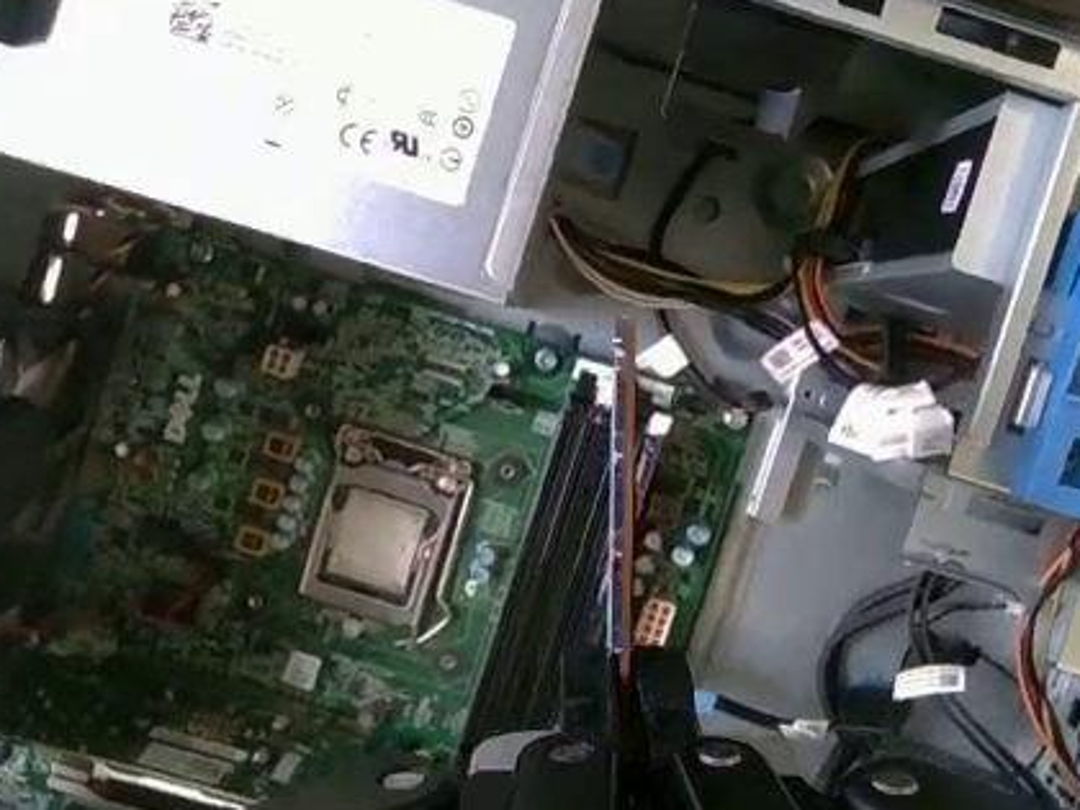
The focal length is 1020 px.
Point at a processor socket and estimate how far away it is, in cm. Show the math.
Position in the image: (394, 502)
Edge pixels: (360, 616), (410, 443)
Size in pixels = √((410 − 360)² + (616 − 443)²) = 180 px
Actual size ≈ 6.6 cm
Distance from the camera = focal length × actual size ÷ size in pixels = 1020 × 6.6 ÷ 180 = 37.4 cm
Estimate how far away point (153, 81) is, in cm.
22.6
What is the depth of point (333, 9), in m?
0.224
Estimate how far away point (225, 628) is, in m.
0.380
